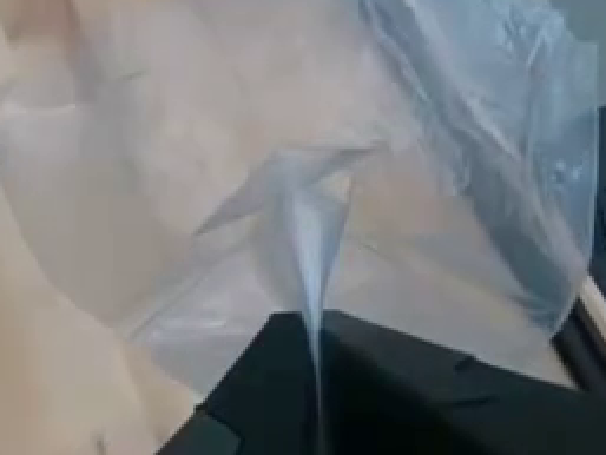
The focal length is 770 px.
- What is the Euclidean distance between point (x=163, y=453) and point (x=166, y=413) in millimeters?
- 369 millimetres.
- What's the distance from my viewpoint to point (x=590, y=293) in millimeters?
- 461 millimetres.
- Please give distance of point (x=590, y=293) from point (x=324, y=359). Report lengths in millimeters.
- 408 millimetres.
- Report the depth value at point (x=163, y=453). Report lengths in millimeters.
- 66 millimetres.
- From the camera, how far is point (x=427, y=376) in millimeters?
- 79 millimetres.
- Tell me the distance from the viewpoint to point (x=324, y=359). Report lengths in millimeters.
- 88 millimetres.
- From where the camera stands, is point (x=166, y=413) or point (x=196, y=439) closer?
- Point (x=196, y=439).
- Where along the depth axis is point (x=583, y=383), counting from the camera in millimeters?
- 446 millimetres.
